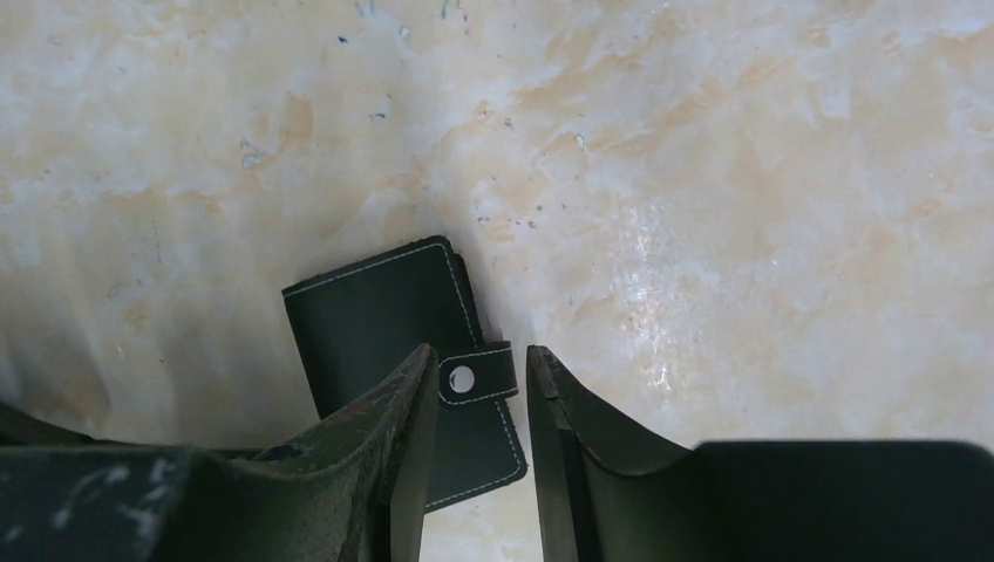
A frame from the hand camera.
Please say distance from gripper finger tip until the holder located at (376, 316).
7.0 cm
